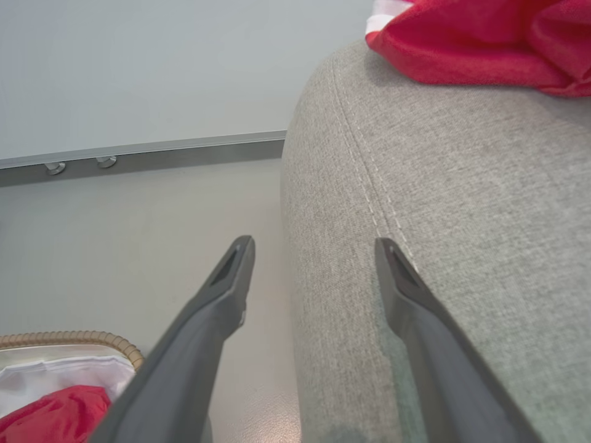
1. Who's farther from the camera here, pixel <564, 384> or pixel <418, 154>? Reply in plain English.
Pixel <418, 154> is the more distant one.
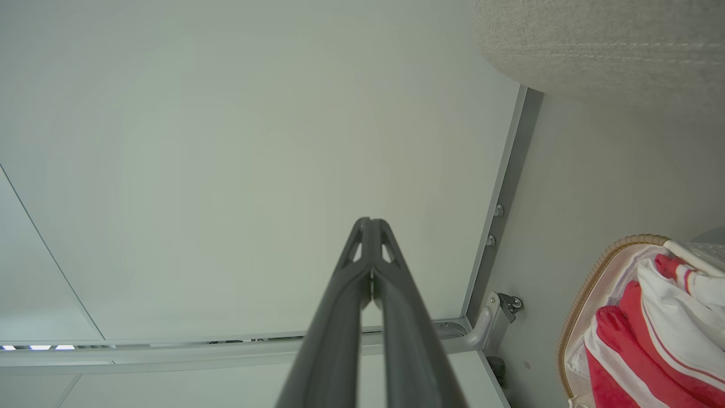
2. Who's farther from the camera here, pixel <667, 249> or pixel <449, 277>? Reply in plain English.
Pixel <449, 277> is the more distant one.
